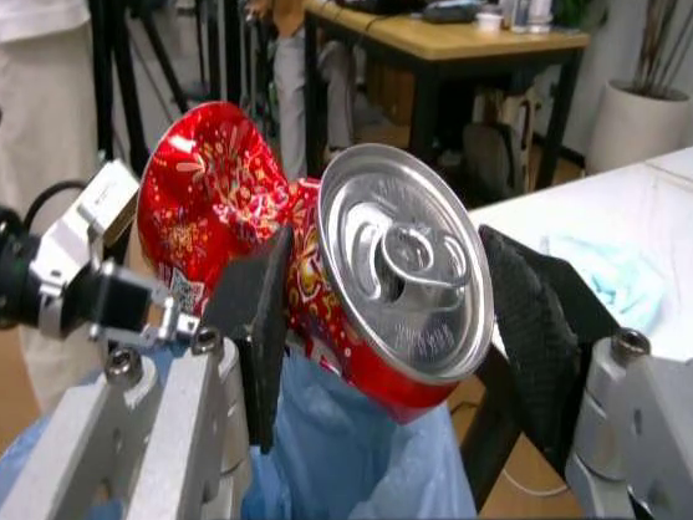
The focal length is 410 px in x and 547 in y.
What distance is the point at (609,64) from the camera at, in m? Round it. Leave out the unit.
2.43
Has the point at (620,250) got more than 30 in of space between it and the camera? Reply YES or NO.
NO.
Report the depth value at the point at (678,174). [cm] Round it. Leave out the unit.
52
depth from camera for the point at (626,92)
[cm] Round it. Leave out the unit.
211
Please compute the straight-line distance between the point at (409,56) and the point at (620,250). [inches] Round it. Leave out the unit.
41
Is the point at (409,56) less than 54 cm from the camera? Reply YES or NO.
NO.
